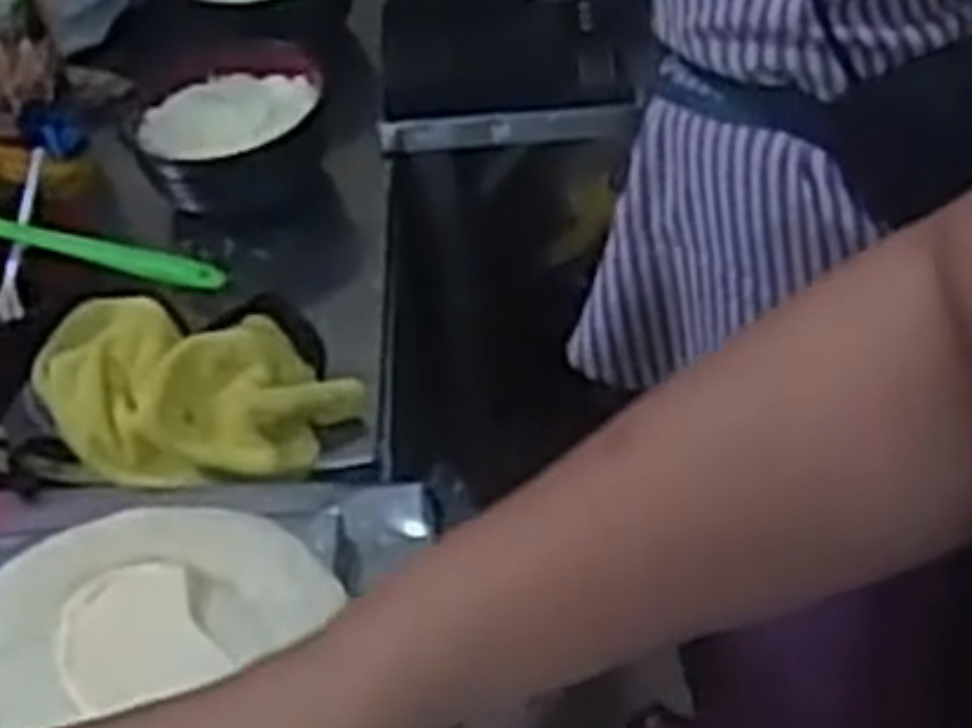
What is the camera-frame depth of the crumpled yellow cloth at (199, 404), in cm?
96.7
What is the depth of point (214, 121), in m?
1.128
